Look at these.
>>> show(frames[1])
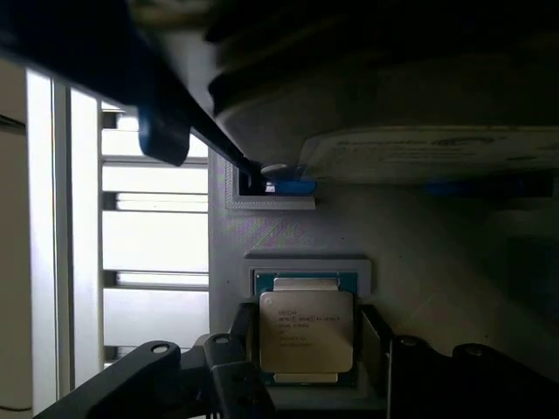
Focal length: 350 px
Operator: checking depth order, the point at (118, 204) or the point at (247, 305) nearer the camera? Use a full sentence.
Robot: Comparing the point at (118, 204) and the point at (247, 305), the smaller distance from the camera belongs to the point at (247, 305).
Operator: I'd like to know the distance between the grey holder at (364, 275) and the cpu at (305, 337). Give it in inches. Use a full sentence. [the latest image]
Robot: From the grey holder at (364, 275) to the cpu at (305, 337) it is 1.4 inches.
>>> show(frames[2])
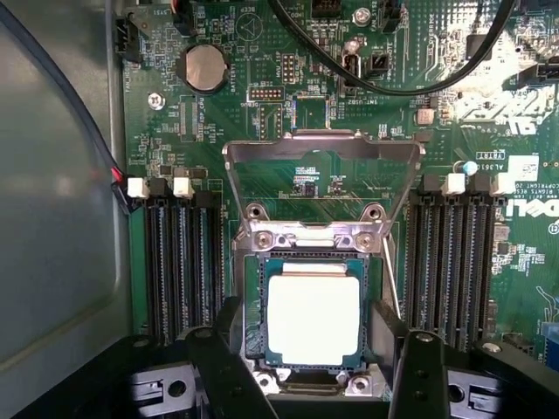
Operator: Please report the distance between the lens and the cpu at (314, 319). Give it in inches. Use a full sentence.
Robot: The cpu at (314, 319) has a depth from the camera of 6.3 inches.
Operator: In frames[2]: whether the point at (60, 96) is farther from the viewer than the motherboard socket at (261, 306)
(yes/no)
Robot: No.
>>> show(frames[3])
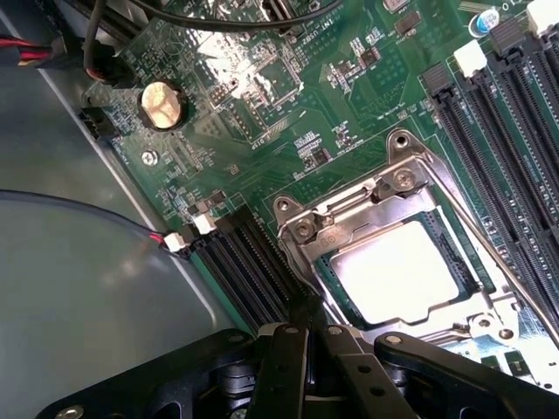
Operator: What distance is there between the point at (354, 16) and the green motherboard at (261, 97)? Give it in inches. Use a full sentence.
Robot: The point at (354, 16) and the green motherboard at (261, 97) are 1.8 inches apart.
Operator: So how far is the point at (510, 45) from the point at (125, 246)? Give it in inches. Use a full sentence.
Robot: Going straight from the point at (510, 45) to the point at (125, 246) covers 6.4 inches.
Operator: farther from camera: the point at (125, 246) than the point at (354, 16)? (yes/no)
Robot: Yes.
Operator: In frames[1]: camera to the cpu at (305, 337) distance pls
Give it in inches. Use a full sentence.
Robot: The cpu at (305, 337) sits 5.7 inches from the camera.
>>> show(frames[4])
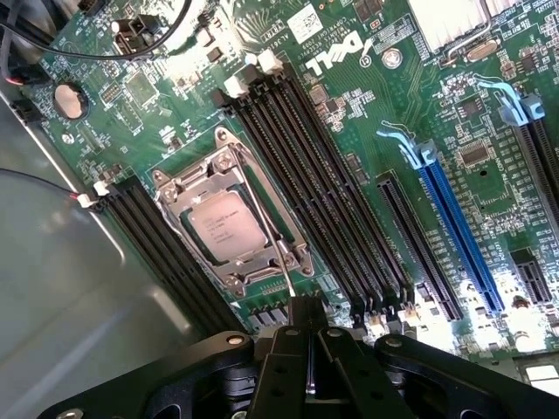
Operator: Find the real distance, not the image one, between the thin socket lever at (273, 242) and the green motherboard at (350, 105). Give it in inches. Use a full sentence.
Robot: The distance separating the thin socket lever at (273, 242) and the green motherboard at (350, 105) is roughly 3.5 inches.
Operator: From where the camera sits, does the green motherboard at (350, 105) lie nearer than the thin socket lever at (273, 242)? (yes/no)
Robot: Yes.
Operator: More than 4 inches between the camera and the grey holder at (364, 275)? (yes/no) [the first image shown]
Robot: Yes.
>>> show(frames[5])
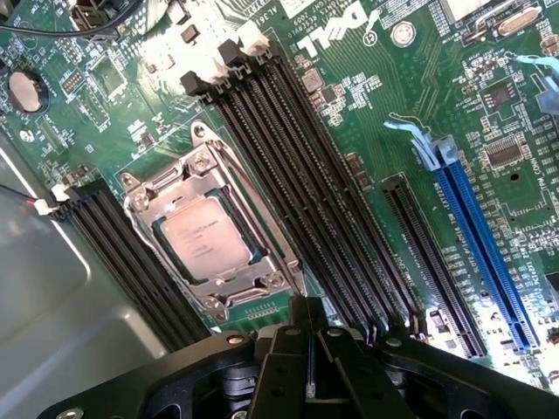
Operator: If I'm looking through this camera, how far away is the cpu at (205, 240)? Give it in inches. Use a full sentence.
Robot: From the lens, the cpu at (205, 240) is about 7.0 inches away.
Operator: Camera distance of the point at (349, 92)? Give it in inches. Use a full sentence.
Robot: The depth of the point at (349, 92) is 5.3 inches.
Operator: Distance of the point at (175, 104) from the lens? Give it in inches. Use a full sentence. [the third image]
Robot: From where the picture was taken, the point at (175, 104) is about 5.9 inches away.
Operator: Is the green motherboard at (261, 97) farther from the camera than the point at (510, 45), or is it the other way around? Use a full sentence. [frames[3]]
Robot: Ranking the green motherboard at (261, 97) and the point at (510, 45) by depth, the farther comes out as the green motherboard at (261, 97).
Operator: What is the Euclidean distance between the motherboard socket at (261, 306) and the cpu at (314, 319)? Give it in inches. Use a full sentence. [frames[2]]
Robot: The motherboard socket at (261, 306) and the cpu at (314, 319) are 1.1 inches apart.
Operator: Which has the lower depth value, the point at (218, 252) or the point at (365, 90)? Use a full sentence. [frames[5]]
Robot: Depth-wise, of the point at (218, 252) and the point at (365, 90), the nearer is the point at (365, 90).
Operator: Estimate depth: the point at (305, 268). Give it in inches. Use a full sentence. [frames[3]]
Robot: The camera sees the point at (305, 268) at a depth of 6.3 inches.
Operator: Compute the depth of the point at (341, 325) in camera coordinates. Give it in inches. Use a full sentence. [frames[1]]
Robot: The camera sees the point at (341, 325) at a depth of 5.7 inches.
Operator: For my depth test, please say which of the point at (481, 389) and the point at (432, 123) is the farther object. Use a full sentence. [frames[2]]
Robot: Of the two, the point at (481, 389) and the point at (432, 123), the farther is the point at (432, 123).
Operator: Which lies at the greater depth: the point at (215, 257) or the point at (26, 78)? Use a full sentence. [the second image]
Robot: Depth comparison of the point at (215, 257) and the point at (26, 78): the farther is the point at (215, 257).
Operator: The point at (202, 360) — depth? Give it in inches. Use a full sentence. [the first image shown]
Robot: As far as I can tell, the point at (202, 360) is 4.0 inches from the camera.
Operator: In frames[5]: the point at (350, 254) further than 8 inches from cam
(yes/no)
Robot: No.
